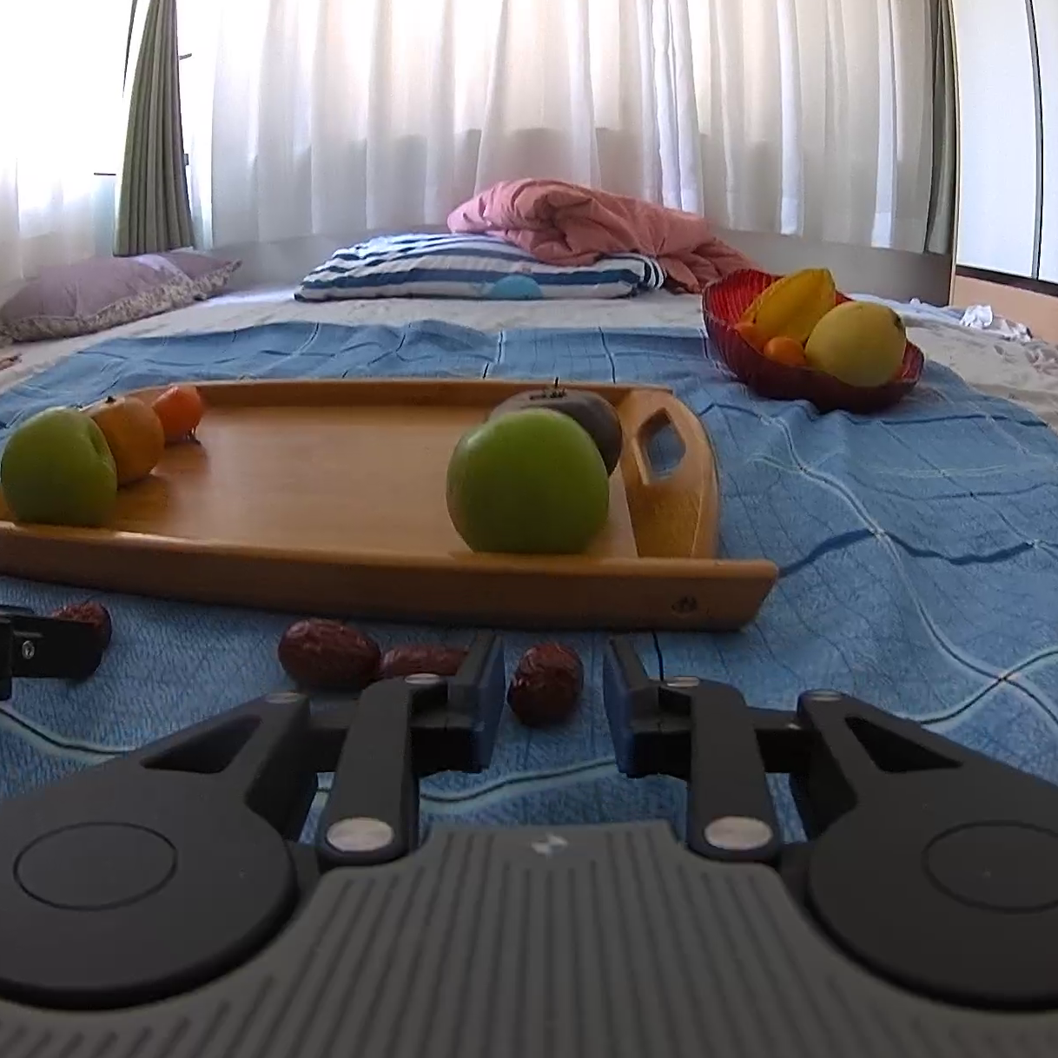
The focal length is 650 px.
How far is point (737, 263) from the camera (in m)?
1.493
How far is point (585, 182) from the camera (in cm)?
160.3
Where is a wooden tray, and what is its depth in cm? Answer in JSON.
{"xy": [306, 501], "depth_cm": 29.4}
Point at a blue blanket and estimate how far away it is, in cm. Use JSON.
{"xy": [972, 576], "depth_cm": 24.4}
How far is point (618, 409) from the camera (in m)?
0.428
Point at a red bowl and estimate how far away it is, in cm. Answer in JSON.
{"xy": [725, 301], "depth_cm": 59.7}
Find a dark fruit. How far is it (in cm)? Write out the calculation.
Position in the image: (547, 682)
Edges: (533, 726), (560, 644)
Apparent span = √((560 - 533)² + (726 - 644)²) = 86 px
Actual span ≈ 2.3 cm
Depth = focal length × actual span / apparent span = 650 × 2.3 / 86 = 17.4 cm
